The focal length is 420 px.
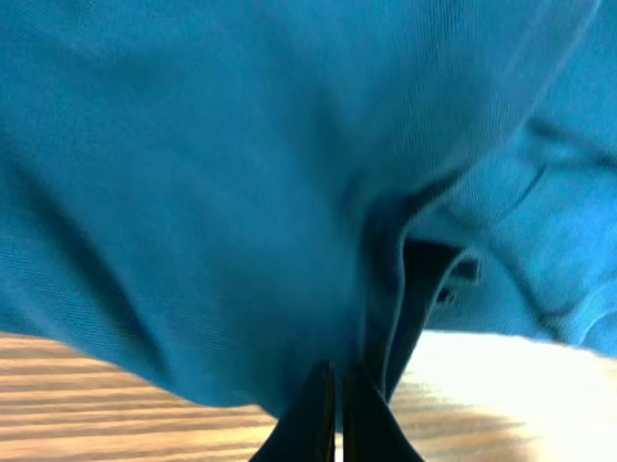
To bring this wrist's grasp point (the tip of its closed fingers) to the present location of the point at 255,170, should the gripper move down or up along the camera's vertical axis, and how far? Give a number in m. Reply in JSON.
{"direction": "up", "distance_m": 0.056}

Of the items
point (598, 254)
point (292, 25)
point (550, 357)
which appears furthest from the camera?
point (550, 357)

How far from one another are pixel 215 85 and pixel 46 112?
5.1 centimetres

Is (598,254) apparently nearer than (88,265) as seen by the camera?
No

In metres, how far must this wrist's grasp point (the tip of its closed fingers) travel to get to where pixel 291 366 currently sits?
0.093

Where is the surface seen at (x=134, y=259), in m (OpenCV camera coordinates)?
(-0.062, 0.010, 0.156)

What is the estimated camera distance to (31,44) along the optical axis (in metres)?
0.126

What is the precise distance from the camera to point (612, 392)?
1.042 feet

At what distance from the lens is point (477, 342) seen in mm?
244

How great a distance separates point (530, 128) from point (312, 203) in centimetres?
10.2

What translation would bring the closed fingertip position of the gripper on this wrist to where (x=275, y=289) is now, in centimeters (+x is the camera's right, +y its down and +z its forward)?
(-2.0, -1.0, 8.1)

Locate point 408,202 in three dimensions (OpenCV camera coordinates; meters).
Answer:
(0.042, -0.012, 0.173)

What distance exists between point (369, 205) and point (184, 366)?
0.322 ft

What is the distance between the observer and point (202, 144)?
149 millimetres

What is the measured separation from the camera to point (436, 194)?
173mm

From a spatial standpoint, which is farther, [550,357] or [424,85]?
[550,357]

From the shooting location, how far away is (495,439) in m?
0.286

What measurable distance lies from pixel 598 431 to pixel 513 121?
0.320 metres

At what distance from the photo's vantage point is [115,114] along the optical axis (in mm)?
139

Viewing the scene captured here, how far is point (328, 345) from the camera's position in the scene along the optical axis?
18.6 cm

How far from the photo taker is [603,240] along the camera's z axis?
214 millimetres

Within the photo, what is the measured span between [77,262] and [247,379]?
0.080m

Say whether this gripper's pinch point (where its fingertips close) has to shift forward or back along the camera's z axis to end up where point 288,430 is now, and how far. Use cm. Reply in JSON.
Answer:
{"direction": "back", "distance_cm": 3.2}

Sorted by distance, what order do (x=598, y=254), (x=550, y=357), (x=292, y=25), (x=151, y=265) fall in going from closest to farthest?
(x=292, y=25), (x=151, y=265), (x=598, y=254), (x=550, y=357)

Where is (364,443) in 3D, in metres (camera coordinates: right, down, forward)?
(0.008, 0.031, 0.060)

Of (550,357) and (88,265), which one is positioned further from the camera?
(550,357)

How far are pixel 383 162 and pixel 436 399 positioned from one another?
6.48 inches
